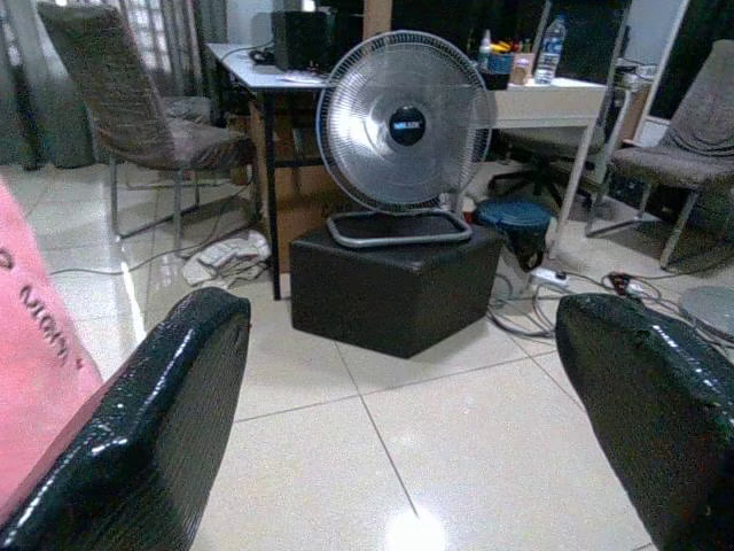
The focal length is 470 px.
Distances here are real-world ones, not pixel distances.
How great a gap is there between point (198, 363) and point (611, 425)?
73 mm

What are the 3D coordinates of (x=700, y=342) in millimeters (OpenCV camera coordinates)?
(51, 11, 71)

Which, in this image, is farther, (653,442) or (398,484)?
(398,484)

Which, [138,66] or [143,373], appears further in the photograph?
[138,66]

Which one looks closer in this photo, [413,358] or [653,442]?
[653,442]

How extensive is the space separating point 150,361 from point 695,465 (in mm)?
77

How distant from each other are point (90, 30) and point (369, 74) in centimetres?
85.6

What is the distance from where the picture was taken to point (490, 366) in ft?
4.20

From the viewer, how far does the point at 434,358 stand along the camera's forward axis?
130.0cm

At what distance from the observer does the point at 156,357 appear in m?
0.07

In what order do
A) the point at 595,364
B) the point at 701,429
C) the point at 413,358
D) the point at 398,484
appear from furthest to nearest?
the point at 413,358 > the point at 398,484 > the point at 595,364 > the point at 701,429

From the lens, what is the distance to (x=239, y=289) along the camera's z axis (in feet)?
5.11

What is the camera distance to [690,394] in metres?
0.06

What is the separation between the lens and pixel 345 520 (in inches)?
35.90

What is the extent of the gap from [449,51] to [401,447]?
0.95m

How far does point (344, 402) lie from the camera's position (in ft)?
3.80

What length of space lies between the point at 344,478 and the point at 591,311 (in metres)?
1.00

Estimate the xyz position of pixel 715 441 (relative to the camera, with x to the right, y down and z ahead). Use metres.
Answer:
(0.046, 0.022, 0.062)

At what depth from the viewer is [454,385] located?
121.7cm

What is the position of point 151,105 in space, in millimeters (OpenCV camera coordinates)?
(-672, -522, 1468)

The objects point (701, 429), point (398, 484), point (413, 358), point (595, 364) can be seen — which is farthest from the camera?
point (413, 358)

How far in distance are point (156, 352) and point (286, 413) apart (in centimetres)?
111.5

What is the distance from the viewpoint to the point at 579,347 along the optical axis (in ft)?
0.30
